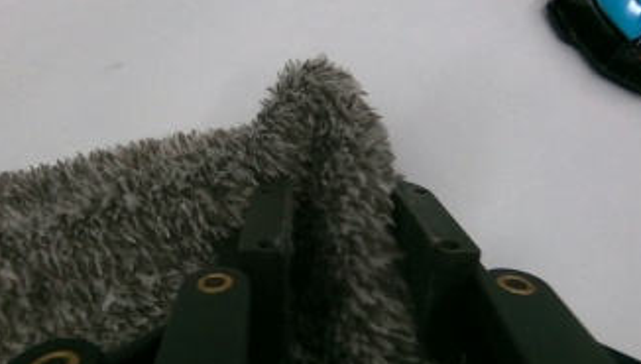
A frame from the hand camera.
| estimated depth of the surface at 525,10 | 15.5cm |
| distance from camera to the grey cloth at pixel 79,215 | 10.0cm |
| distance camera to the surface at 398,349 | 7.8cm |
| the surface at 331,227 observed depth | 9.1cm |
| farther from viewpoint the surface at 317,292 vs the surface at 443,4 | The surface at 443,4 |
